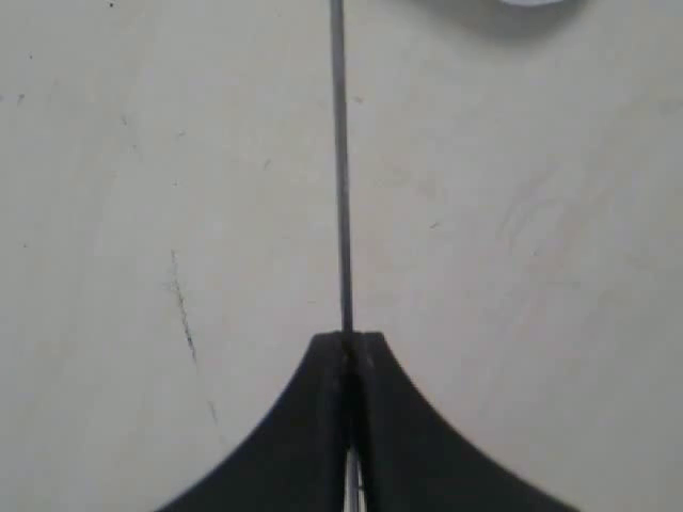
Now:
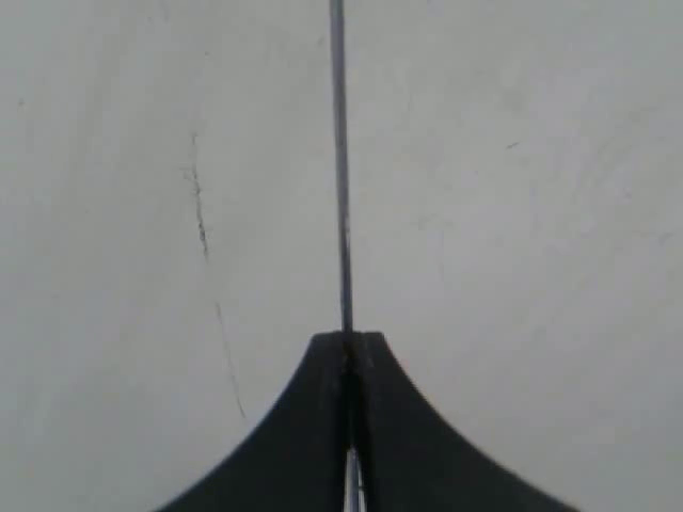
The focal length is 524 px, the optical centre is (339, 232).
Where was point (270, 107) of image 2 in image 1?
[231, 222]
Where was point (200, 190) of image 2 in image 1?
[182, 300]
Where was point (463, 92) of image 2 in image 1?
[384, 189]
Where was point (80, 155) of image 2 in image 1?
[78, 285]
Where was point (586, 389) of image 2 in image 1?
[550, 433]
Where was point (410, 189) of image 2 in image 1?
[359, 274]
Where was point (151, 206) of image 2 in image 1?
[142, 321]
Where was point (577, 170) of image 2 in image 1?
[490, 239]
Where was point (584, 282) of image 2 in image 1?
[521, 334]
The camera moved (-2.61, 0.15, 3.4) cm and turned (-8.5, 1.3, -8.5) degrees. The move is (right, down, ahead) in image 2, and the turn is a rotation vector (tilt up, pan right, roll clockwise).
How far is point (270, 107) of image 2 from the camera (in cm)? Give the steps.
Match in image 1: (231, 222)
Lens distortion: small
Without the rotation = (231, 222) rotated by (8.5, -1.3, 8.5) degrees = (225, 126)
Parallax in x = 225 − 270 = -45 px
Pixels from centre = 225 − 339 = -114 px
Depth = (focal length × move right − pixels from centre × move ahead) ÷ parallax = (524 × (-2.61) − (-114) × 3.4) ÷ (-45) = (-1367.64 − (-387.6)) ÷ (-45) = -980.04 ÷ (-45) = 21.8 cm
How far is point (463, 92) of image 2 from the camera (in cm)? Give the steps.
Match in image 1: (384, 189)
Lens distortion: small
Without the rotation = (384, 189) rotated by (8.5, -1.3, 8.5) degrees = (385, 116)
Parallax in x = 385 − 463 = -78 px
Pixels from centre = 385 − 339 = 46 px
Depth = (focal length × move right − pixels from centre × move ahead) ÷ parallax = (524 × (-2.61) − 46 × 3.4) ÷ (-78) = (-1367.64 − 156.4) ÷ (-78) = -1524.04 ÷ (-78) = 19.5 cm
